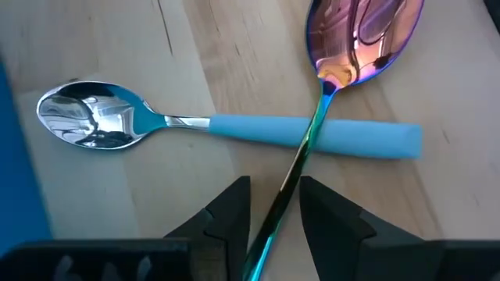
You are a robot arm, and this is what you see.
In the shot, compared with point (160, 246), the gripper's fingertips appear higher.
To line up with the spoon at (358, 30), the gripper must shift right.
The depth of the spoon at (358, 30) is 9.7 cm.
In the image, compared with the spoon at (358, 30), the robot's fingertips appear lower.
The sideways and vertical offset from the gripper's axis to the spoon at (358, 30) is 3.1 cm right and 6.3 cm up.
